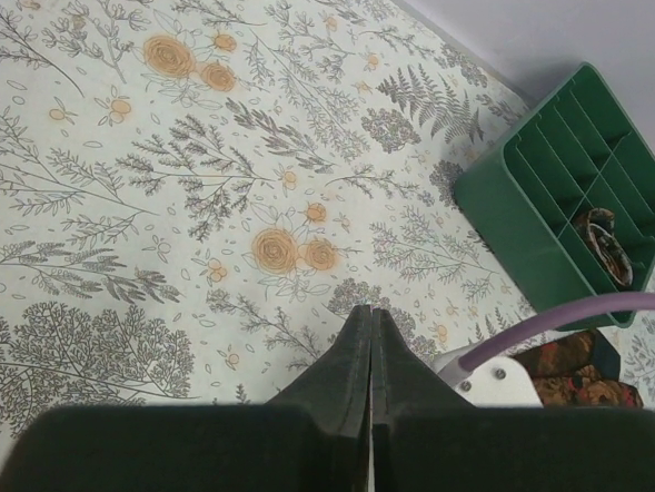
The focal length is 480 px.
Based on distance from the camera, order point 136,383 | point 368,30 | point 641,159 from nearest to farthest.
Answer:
1. point 136,383
2. point 368,30
3. point 641,159

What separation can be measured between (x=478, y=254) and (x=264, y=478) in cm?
50.6

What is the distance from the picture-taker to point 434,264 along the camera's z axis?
1.552 ft

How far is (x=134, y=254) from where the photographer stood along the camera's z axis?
347 millimetres

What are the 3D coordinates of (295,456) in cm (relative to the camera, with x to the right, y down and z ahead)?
(-0.2, 1.5, 3.4)

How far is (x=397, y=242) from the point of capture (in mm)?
460

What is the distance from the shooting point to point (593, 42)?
1.923 feet

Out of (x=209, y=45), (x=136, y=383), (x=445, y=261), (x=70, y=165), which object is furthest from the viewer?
(x=445, y=261)

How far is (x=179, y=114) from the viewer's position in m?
0.40

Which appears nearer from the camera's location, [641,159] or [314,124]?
[314,124]

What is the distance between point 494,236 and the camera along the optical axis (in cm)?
50.1

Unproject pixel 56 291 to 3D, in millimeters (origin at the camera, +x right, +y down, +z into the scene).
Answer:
(-169, 29, 318)

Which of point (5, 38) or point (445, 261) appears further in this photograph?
point (445, 261)

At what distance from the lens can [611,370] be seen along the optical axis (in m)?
0.54

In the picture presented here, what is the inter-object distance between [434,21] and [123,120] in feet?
1.37

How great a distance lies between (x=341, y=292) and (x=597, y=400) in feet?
1.11

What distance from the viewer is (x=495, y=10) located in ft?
1.92

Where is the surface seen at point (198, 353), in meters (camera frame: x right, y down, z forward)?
(-0.089, 0.075, 0.344)

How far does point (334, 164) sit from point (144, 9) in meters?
0.20

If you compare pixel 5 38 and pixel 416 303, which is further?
pixel 416 303

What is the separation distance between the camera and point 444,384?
3.39 inches

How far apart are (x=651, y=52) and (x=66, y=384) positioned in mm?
716

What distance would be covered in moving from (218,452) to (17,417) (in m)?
0.32
